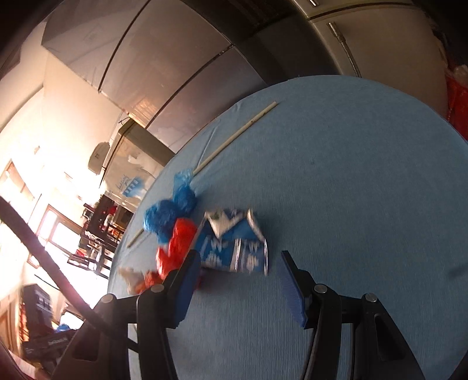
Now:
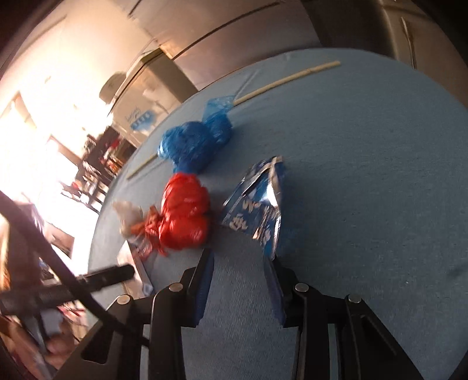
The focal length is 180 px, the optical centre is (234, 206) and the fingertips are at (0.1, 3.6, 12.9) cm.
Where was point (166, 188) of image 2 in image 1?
[157, 253]
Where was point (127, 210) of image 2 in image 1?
[130, 274]
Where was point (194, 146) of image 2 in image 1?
[167, 220]
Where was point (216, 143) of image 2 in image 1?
[184, 212]
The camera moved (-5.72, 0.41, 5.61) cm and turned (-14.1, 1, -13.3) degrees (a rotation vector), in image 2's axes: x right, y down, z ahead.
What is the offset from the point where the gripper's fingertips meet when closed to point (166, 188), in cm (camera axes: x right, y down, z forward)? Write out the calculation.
In image 1: (157, 253)
Lens distortion: too large to triangulate
Estimated depth ≈ 17.4 cm
Right of the camera ≈ -6.9 cm
Down from the camera ≈ -1.8 cm
From the fingertips = (right, down, depth) - fingertips = (-6.9, -1.8, 17.4) - (0.1, 3.6, 12.9) = (-7.0, -5.4, 4.5) cm
Would the fingertips close on that exact spot? no
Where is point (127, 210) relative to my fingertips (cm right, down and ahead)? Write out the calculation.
In image 1: (130, 274)
Lens distortion: too large to triangulate
Estimated depth ≈ 23.9 cm
Right of the camera ≈ -16.4 cm
Down from the camera ≈ 0.7 cm
From the fingertips = (right, down, depth) - fingertips = (-16.4, 0.7, 23.9) - (0.1, 3.6, 12.9) = (-16.5, -2.9, 11.0) cm
Would the fingertips close on that exact spot? no
